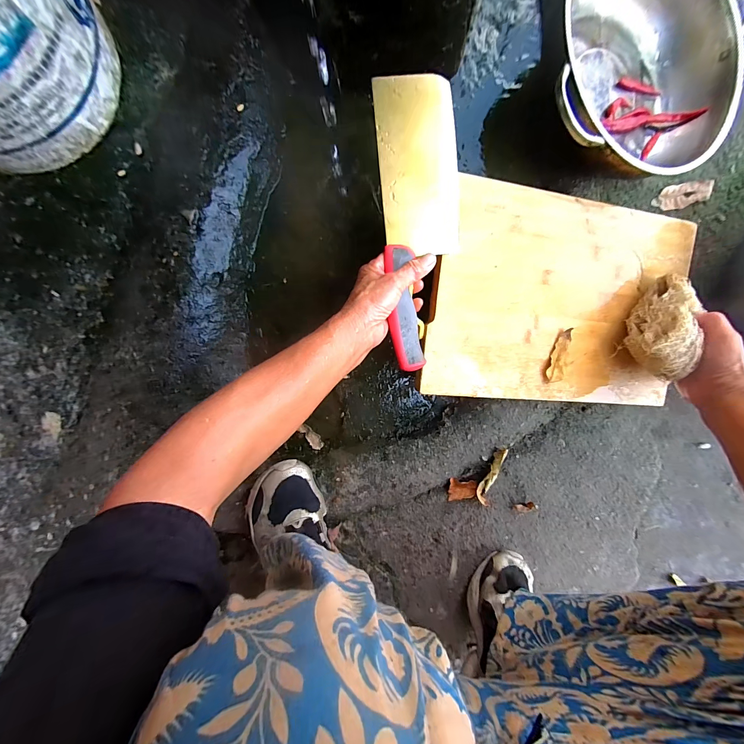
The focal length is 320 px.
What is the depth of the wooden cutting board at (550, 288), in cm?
41.0
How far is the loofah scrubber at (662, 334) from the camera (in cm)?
38.8
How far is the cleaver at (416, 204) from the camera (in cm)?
34.3
